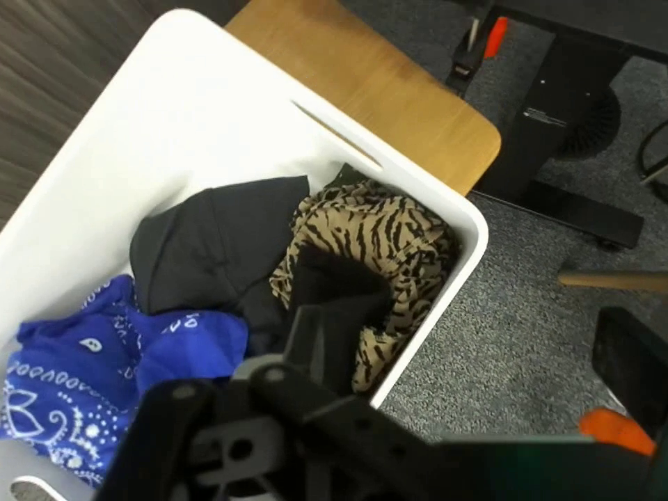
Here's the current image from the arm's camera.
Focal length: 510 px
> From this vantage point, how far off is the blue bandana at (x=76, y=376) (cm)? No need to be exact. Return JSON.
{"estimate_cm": 41}
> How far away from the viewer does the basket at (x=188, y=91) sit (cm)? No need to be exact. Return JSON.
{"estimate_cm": 45}
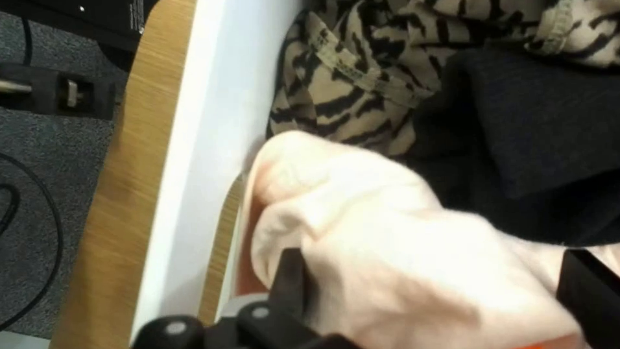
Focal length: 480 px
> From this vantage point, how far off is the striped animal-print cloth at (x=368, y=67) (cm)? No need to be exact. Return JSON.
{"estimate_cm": 16}
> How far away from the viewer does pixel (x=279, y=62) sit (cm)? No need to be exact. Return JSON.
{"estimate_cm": 18}
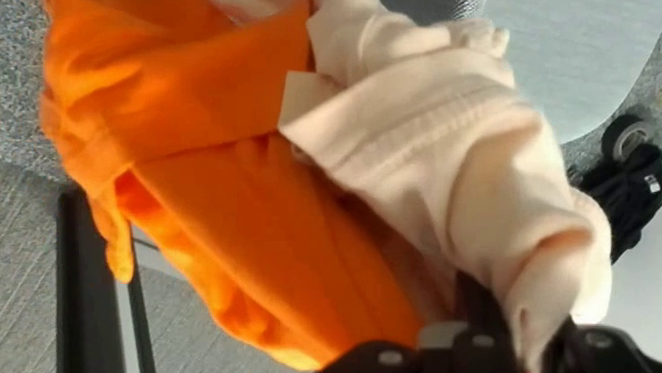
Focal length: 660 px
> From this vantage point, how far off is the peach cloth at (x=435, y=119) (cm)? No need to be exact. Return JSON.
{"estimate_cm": 16}
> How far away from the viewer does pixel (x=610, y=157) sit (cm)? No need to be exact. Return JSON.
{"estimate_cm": 162}
